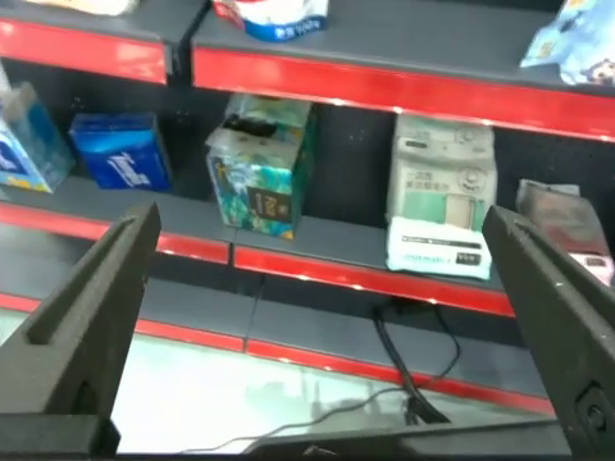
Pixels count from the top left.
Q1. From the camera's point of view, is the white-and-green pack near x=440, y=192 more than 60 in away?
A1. No

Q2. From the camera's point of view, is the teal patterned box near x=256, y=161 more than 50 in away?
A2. No

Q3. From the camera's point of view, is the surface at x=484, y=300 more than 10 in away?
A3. Yes

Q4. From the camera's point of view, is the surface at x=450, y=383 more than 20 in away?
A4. Yes

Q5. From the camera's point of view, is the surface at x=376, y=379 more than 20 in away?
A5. Yes

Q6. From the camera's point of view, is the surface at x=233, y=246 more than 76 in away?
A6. No

